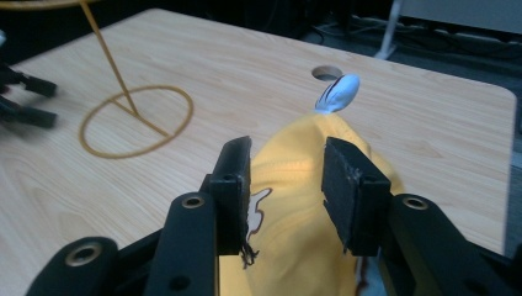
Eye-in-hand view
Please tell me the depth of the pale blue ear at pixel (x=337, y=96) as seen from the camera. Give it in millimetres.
176 mm

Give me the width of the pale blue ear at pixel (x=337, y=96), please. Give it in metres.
0.016 m

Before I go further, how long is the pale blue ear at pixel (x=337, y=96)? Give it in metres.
0.035 m

